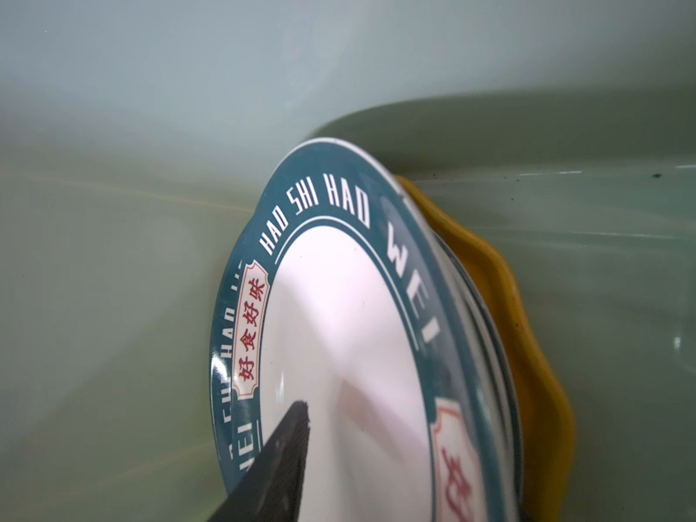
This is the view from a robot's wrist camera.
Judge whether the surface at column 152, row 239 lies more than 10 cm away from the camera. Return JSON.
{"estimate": true}
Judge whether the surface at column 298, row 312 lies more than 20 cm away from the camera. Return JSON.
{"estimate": false}
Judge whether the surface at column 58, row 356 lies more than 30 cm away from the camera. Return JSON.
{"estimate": false}
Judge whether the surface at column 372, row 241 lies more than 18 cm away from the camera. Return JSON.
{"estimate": false}
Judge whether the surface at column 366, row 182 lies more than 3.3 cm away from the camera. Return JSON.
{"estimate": true}
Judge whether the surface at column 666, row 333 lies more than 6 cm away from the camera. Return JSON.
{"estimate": true}
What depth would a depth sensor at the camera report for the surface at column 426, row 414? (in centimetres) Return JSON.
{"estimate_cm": 6.1}
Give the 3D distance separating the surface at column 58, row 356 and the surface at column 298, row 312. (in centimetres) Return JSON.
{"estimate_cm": 11.8}
